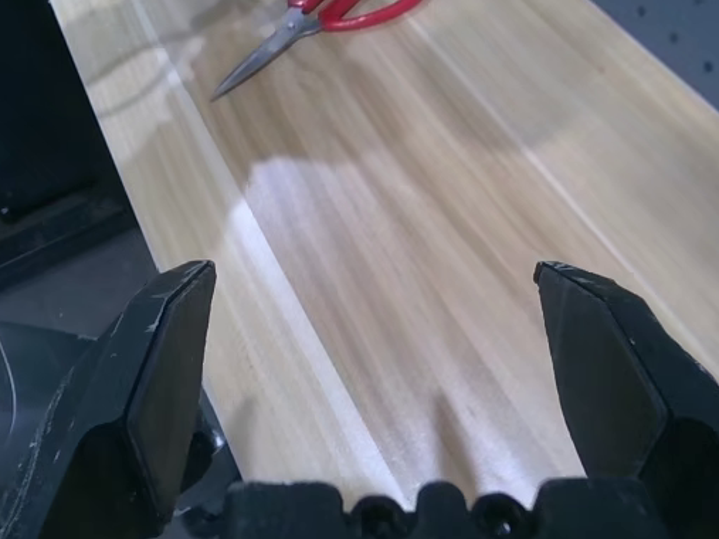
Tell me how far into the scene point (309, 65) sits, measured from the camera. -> about 31.9 cm
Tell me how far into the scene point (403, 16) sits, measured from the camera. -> about 33.2 cm
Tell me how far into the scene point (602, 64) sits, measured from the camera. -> about 30.5 cm
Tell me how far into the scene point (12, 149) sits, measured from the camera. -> about 82.8 cm
